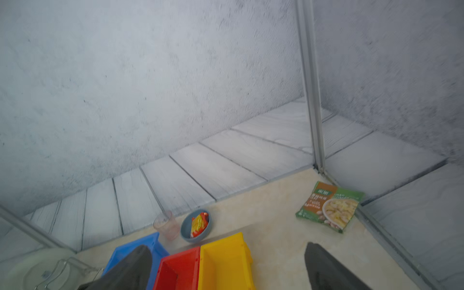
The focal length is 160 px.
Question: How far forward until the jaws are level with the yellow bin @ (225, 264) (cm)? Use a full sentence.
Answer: The axial distance from the jaws to the yellow bin @ (225, 264) is 21.1 centimetres.

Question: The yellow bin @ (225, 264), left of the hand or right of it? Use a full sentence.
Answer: Measured against the claw, the yellow bin @ (225, 264) lies left.

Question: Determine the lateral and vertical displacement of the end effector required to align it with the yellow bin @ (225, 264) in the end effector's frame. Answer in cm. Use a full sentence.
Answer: The in-plane displacement from the gripper axis to the yellow bin @ (225, 264) amounts to 1.1 centimetres left and 36.1 centimetres down.

